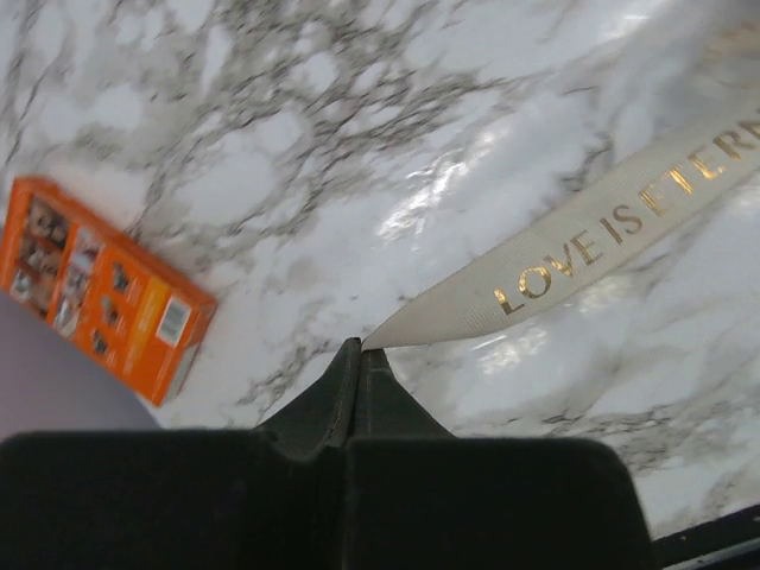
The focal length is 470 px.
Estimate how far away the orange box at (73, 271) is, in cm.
35.9
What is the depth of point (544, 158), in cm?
25.3
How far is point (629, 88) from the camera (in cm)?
23.3
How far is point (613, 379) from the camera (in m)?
0.274
